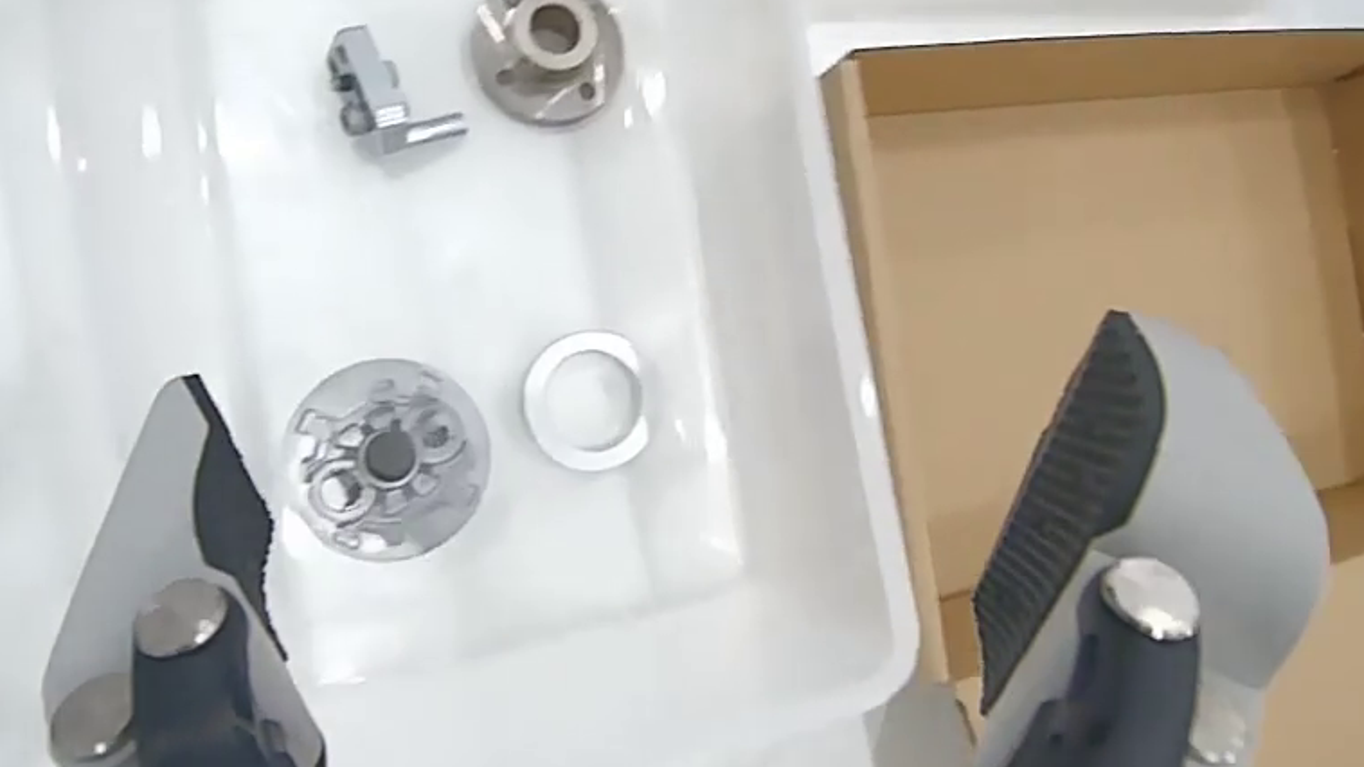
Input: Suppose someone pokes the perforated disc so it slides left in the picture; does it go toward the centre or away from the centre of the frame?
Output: away from the centre
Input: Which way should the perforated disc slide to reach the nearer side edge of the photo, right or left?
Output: left
